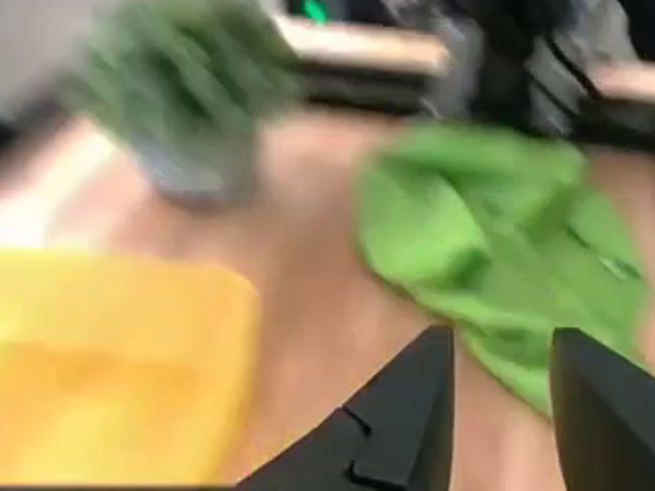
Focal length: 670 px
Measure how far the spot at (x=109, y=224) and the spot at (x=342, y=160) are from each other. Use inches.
6.8 inches
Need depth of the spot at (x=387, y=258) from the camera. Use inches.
16.4 inches
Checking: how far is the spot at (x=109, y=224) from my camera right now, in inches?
18.8 inches
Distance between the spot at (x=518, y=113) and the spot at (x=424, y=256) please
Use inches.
8.1 inches
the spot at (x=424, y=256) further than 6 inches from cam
yes
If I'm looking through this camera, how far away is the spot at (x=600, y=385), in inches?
3.1 inches
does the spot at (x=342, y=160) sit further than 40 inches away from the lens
no
